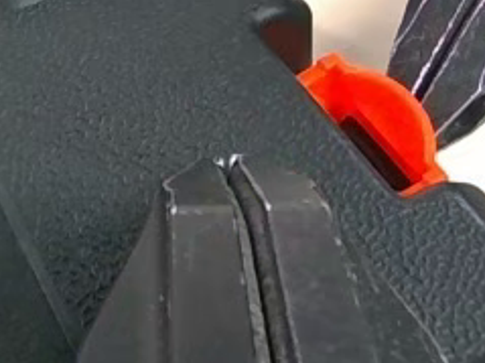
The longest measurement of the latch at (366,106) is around 25 millimetres.
